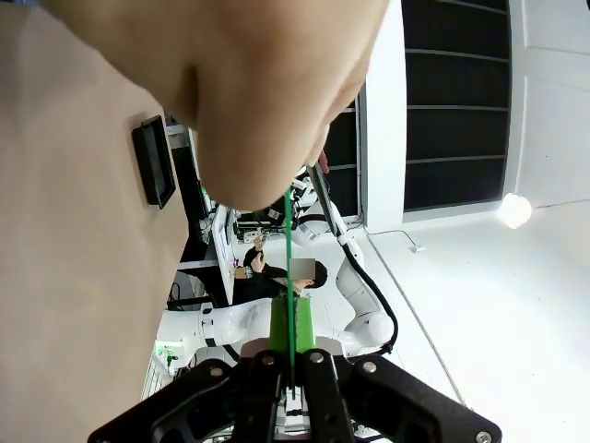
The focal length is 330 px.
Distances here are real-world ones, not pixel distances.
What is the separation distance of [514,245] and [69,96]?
5.741 meters

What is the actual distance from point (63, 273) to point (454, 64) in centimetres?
576.3

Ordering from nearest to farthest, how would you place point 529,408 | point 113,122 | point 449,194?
point 113,122 → point 529,408 → point 449,194

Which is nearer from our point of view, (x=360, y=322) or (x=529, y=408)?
(x=360, y=322)

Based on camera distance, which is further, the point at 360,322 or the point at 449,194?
the point at 449,194

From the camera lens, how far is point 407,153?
5263 mm

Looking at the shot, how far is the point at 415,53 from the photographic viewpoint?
4453 mm

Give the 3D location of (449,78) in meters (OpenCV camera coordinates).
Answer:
(2.513, -2.399, 4.675)

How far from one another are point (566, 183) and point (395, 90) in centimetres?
308.1

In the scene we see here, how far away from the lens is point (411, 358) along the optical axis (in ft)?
10.215

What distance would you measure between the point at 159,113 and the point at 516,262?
5.084m

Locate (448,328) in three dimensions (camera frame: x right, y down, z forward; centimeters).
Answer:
(173.7, 114.6, 339.4)

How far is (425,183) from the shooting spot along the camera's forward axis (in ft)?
18.233

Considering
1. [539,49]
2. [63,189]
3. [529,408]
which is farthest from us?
[539,49]

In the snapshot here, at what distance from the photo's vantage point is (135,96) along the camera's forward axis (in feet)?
2.035

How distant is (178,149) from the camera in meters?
1.863

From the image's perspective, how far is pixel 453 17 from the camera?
414.7 cm

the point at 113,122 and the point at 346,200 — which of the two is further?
the point at 346,200

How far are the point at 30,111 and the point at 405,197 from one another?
230.25 inches

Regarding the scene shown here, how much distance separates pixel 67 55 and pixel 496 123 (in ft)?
20.970

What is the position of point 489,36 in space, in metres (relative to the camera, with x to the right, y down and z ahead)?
(3.265, -3.194, 4.300)

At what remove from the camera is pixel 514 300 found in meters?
3.552

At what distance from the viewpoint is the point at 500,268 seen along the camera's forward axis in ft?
13.689
